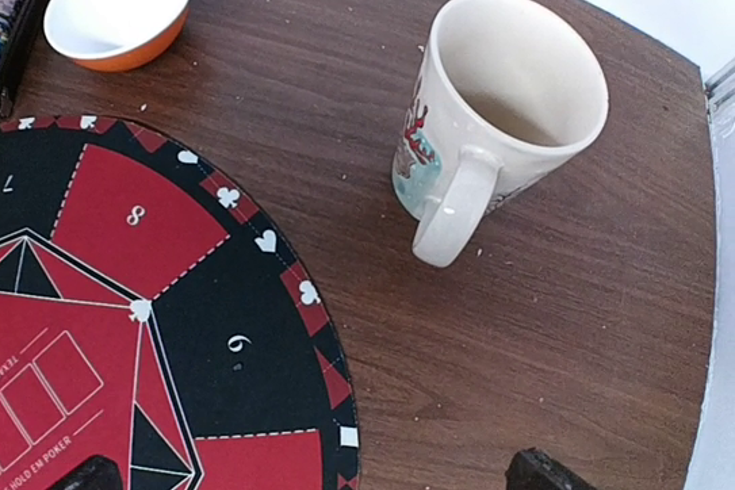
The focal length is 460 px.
Q: The white mug - right of the hand or not?
A: yes
Q: Along the approach axis only, how far from the fingertips to the white mug, in meters? Reply in plain English.
A: Along the tool axis, the white mug sits beyond the tool tip by 0.203 metres.
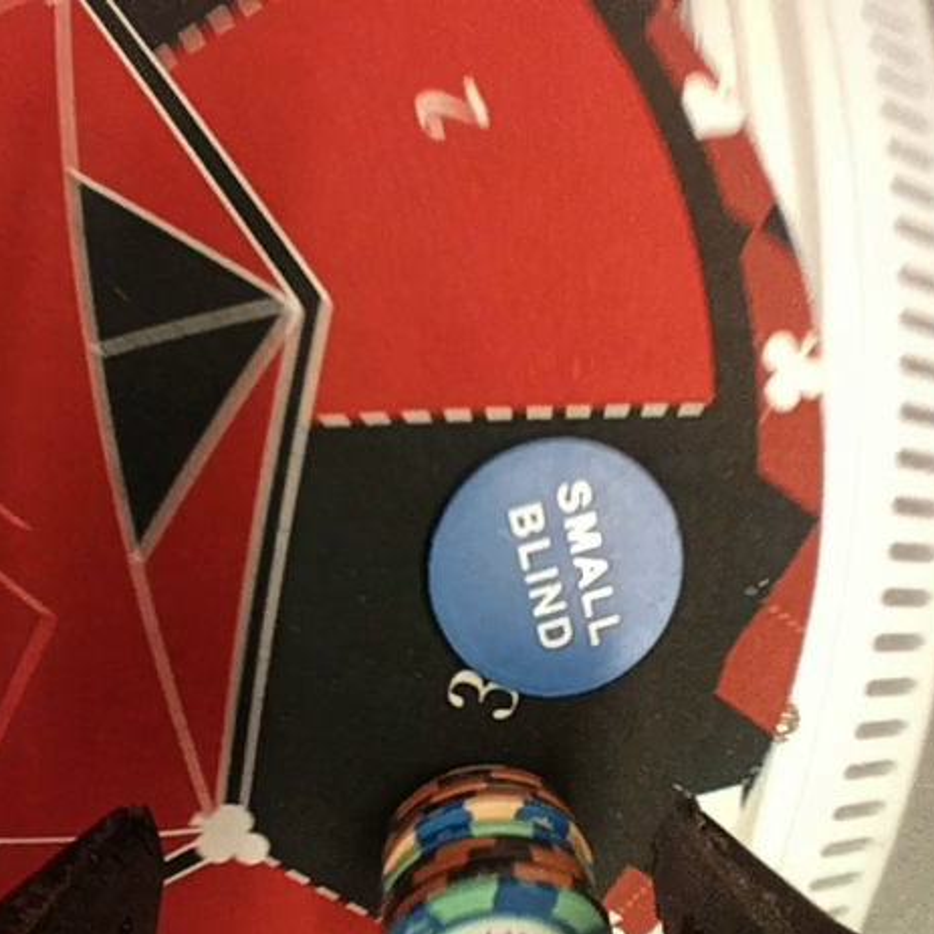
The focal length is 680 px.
Q: The blue disc at (553, 569) - right of the hand or not?
A: yes
Q: Along the approach axis only, how far from the fingertips to the blue disc at (553, 569), in meters? Reply in plain English.
A: Along the tool axis, the blue disc at (553, 569) sits beyond the tool tip by 0.043 metres.
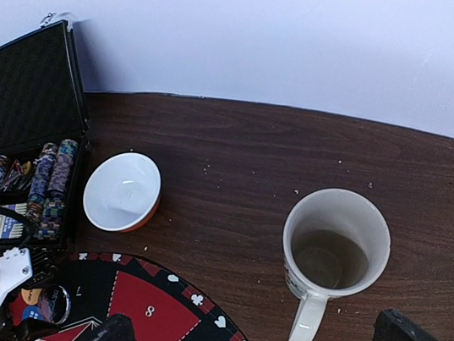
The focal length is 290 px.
Q: The white mug - right of the hand or not?
A: yes
Q: Along the approach axis only, how far from the fingertips to the white mug, in meters? Reply in plain English.
A: Along the tool axis, the white mug sits beyond the tool tip by 0.170 metres.
